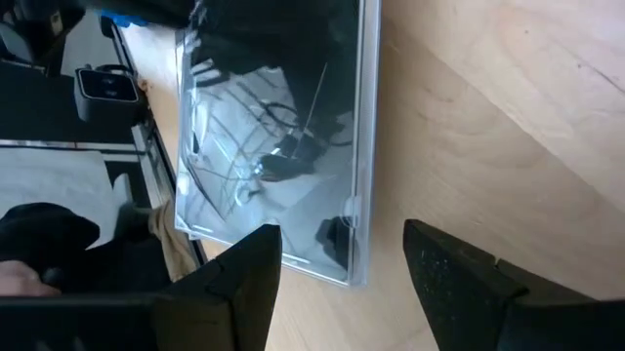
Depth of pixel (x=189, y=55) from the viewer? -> 7.1 in
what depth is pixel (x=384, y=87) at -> 5.1 in
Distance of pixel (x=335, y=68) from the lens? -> 4.7 in
